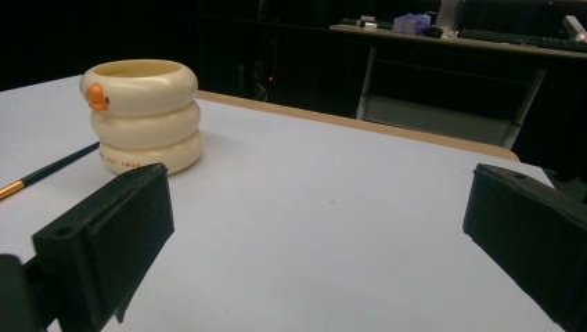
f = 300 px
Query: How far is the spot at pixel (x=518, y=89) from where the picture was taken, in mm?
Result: That's 1325 millimeters.
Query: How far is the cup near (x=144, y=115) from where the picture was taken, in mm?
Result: That's 258 millimeters.
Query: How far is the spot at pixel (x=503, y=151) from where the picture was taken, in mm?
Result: That's 447 millimeters.
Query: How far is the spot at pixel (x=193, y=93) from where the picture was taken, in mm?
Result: That's 282 millimeters.
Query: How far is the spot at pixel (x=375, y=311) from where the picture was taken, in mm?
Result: That's 181 millimeters.
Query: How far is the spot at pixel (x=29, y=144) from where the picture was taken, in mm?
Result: That's 341 millimeters.
